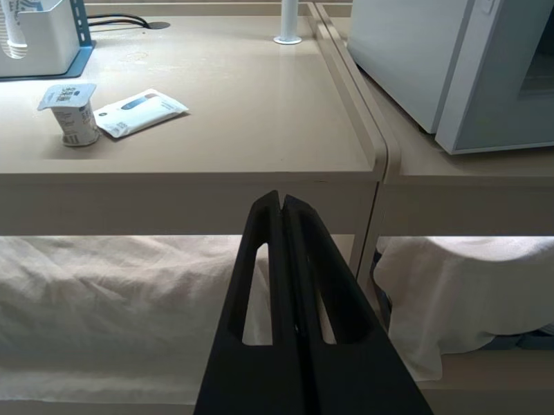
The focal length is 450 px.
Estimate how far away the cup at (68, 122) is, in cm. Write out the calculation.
True size ≈ 7.7 cm
Endpoints: (65, 84), (70, 146)
Size in the image = √((70 - 65)² + (146 - 84)²) = 62 px
Depth = focal length × true size / size in the image = 450 × 7.7 / 62 = 55.9 cm
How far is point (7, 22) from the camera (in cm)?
70.3
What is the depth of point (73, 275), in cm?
83.9
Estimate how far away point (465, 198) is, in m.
0.546
